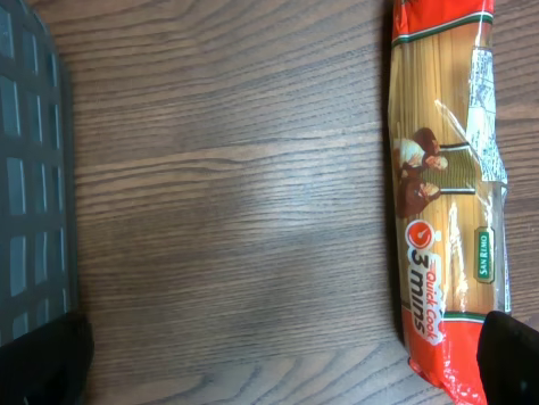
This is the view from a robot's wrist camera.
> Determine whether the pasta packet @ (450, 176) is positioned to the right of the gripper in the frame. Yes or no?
Yes.
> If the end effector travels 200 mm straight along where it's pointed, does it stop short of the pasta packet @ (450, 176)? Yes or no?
No.
